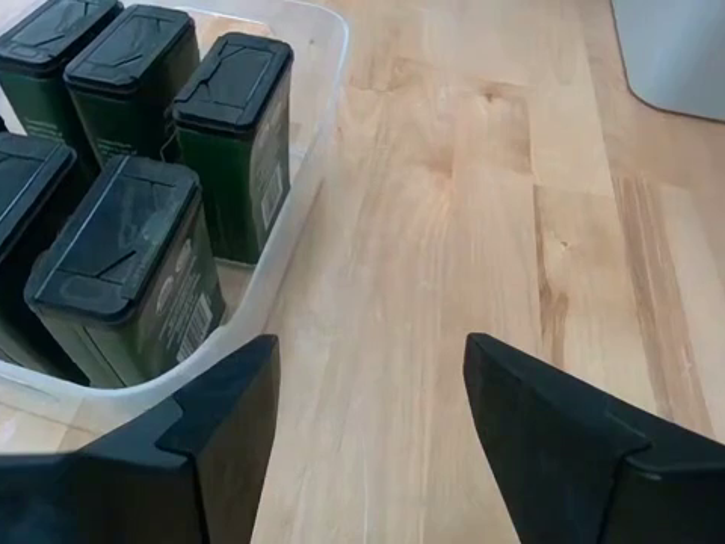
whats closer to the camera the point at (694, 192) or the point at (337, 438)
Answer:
point at (337, 438)
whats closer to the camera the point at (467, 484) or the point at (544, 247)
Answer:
point at (467, 484)
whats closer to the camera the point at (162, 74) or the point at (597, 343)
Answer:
point at (162, 74)
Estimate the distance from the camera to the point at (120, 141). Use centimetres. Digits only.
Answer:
18.8
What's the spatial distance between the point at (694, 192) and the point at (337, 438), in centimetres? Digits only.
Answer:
25.6
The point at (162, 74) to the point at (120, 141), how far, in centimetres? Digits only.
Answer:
3.1
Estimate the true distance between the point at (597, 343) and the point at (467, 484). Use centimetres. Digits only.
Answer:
9.3
